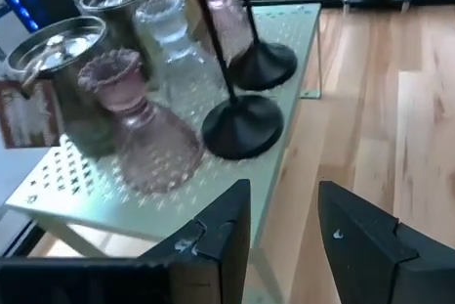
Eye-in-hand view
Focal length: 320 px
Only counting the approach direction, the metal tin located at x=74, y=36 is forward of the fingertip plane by 16 centimeters.
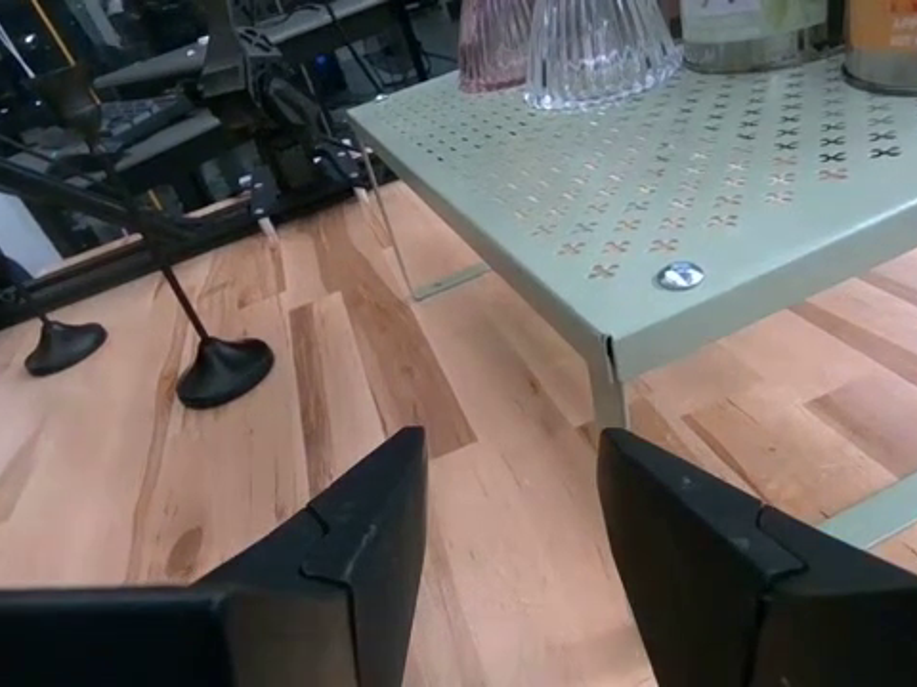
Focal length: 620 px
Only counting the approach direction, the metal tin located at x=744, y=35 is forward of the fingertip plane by 16 centimeters.
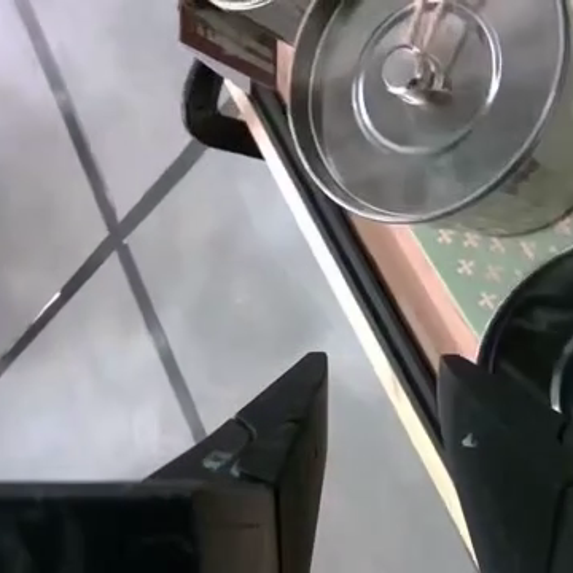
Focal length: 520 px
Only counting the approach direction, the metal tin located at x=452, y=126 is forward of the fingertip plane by 3 centimeters.
